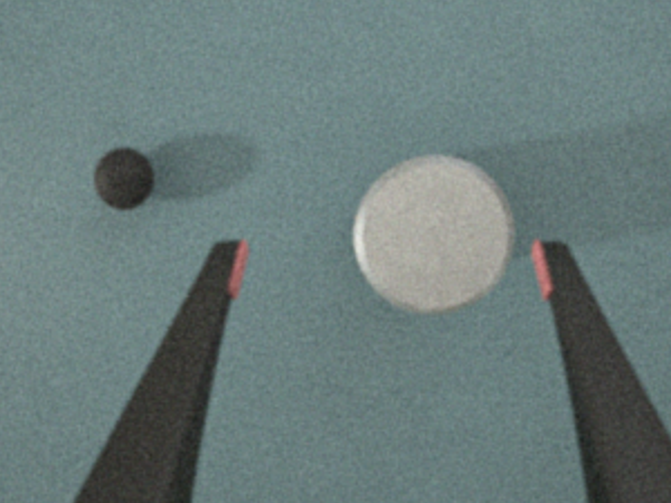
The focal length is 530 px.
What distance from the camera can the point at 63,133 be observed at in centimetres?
36.5

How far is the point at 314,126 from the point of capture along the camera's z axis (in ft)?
1.124

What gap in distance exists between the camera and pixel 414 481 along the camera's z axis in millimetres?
374

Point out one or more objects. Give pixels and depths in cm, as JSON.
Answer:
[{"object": "ball", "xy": [124, 177], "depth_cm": 32.1}, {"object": "can", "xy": [435, 235], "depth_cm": 23.5}]

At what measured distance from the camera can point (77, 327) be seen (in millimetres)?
386

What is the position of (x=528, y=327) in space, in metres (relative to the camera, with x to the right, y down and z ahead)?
(0.131, 0.055, 0.347)

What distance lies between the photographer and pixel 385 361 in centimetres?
36.1

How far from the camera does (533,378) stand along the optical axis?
35.2cm

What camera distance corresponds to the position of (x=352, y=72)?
13.18 inches

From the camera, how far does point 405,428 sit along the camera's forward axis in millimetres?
367
